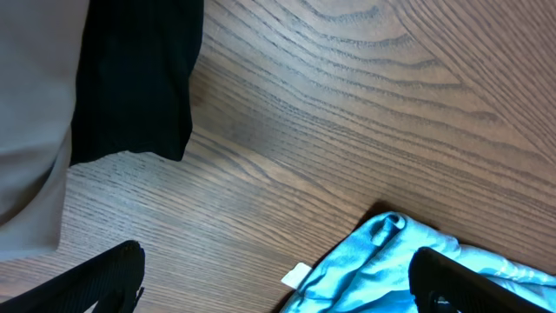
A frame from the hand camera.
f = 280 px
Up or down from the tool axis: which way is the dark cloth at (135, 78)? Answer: up
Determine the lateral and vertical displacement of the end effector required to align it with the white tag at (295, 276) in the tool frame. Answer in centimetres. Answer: right: 1.6 centimetres; down: 13.7 centimetres
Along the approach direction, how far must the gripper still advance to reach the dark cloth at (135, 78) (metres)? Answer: about 0.038 metres
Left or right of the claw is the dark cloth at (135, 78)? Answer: left
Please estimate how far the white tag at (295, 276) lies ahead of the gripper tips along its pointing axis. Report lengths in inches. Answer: about 4.4 inches
